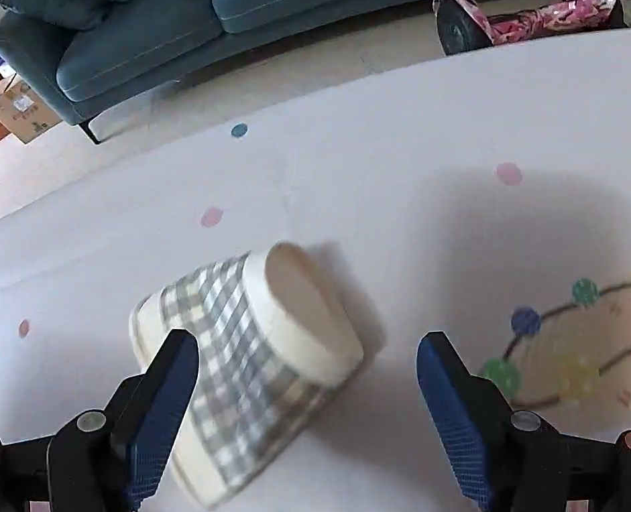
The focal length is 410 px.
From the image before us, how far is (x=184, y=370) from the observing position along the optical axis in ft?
0.359

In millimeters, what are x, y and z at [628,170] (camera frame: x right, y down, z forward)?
(165, -43, 167)

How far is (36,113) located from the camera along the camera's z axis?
58.78 inches

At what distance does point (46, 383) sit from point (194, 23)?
114.1 centimetres

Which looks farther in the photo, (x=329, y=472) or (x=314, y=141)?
(x=314, y=141)

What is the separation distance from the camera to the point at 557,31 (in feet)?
3.267

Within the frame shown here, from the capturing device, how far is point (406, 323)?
17.0 centimetres

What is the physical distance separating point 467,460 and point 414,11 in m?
1.514

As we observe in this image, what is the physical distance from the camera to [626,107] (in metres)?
0.182

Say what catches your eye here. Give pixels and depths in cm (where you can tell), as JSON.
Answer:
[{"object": "crushed paper cup", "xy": [248, 368]}, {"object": "white cartoon-print tabletop", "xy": [389, 194], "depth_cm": 19.9}]

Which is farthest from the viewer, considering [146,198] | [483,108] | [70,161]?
[70,161]

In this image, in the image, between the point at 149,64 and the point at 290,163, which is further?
the point at 149,64

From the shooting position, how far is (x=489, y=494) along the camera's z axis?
6.4 cm

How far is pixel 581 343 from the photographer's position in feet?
0.472

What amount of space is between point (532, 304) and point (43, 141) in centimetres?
204.7

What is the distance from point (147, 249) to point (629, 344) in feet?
0.829

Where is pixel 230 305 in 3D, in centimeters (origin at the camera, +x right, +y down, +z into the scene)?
(-3.4, 2.0, 16.0)

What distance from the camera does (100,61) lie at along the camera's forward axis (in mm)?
1051
